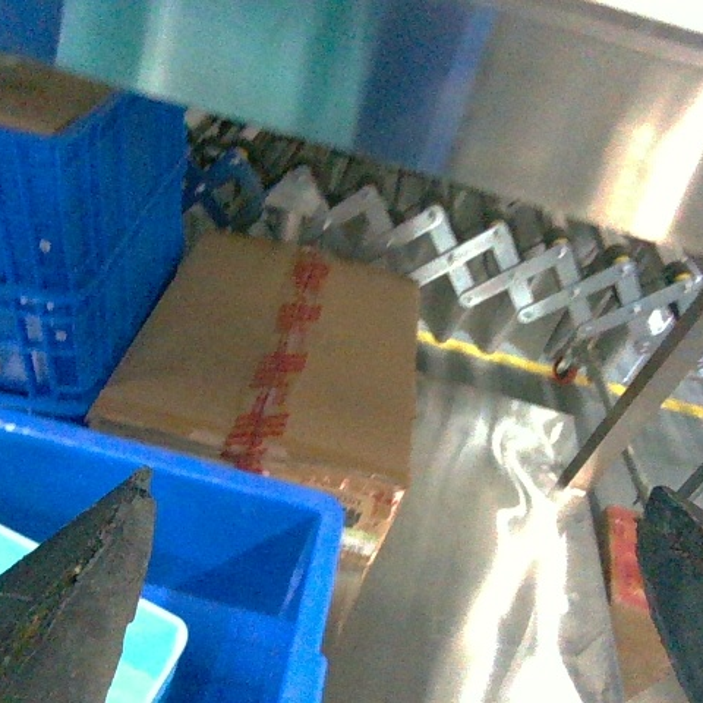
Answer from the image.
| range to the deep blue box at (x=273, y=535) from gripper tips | 376 mm. |
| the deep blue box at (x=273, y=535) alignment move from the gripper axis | Left by 64 mm, then down by 274 mm. |
